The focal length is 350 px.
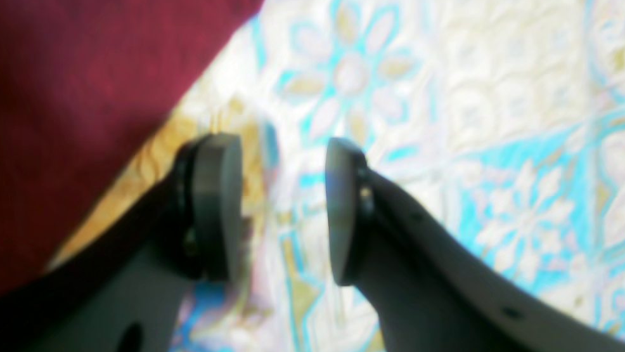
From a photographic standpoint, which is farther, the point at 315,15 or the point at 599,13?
the point at 599,13

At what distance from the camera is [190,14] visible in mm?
124

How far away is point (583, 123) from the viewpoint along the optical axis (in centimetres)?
20.2

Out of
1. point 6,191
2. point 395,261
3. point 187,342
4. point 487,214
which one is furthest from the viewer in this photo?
point 487,214

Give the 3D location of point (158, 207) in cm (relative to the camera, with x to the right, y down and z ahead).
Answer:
(-3.6, 0.7, 7.8)

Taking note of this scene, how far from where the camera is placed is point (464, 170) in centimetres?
17.6

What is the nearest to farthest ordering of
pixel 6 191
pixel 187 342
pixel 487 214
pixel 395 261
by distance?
pixel 395 261 → pixel 6 191 → pixel 187 342 → pixel 487 214

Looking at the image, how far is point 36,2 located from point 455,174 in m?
0.182

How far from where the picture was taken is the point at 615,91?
0.209 m

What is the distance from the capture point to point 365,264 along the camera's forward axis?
0.092 metres

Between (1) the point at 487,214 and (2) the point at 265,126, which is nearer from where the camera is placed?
(2) the point at 265,126

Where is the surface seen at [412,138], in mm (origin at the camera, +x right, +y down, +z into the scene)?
(45, -17, 164)

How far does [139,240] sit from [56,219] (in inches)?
2.77

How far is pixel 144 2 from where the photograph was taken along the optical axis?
0.118 meters

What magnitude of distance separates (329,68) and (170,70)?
0.208ft

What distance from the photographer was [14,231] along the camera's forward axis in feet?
0.358

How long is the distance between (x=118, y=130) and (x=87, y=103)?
13mm

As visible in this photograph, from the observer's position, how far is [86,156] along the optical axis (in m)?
0.115

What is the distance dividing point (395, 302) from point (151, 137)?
99 millimetres

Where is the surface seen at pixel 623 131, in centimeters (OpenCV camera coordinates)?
(17.6, -2.5, 21.4)

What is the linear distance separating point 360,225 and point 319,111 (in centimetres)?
7.3

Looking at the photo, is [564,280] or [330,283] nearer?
[330,283]

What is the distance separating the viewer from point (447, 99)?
0.170 m
